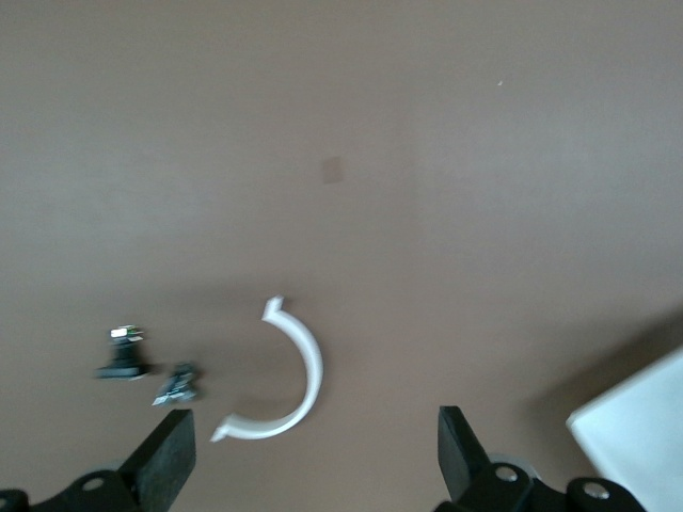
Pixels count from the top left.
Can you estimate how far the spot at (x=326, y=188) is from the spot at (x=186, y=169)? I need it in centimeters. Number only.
17.0
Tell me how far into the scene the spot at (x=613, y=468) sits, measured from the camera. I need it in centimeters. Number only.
42.4
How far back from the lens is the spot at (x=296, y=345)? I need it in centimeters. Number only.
51.0
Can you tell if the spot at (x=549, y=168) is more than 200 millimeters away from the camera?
Yes.
